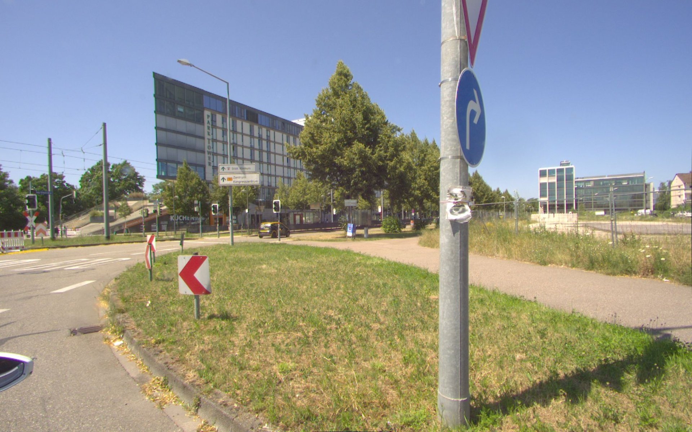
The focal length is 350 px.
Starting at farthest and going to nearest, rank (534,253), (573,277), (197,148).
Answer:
(197,148)
(534,253)
(573,277)

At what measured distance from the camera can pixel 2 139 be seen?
923 inches

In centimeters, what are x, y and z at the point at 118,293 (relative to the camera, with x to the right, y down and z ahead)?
(-435, 130, 674)

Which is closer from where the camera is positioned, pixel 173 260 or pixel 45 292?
pixel 45 292

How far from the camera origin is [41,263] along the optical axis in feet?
42.2

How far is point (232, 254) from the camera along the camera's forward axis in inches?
607

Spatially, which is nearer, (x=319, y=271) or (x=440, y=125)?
(x=440, y=125)

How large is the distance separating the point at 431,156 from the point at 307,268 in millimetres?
40792

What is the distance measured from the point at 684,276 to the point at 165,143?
2999 inches

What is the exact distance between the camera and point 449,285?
7141 millimetres

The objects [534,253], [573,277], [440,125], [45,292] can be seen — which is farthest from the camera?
[534,253]

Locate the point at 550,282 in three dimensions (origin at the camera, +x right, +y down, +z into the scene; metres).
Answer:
(4.54, 1.28, 7.88)

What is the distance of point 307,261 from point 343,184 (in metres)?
18.8

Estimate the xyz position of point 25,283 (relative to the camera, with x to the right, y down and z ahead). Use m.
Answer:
(-7.79, 1.42, 8.59)

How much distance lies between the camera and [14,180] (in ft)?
257

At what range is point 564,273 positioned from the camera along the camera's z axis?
8.98m

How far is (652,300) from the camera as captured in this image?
19.8 feet

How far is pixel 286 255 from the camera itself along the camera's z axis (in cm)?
1478

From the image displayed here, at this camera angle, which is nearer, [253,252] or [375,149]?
[253,252]

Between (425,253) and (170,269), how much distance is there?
966cm

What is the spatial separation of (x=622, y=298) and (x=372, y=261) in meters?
7.04

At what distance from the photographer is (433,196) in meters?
45.6

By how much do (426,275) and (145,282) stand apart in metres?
6.16
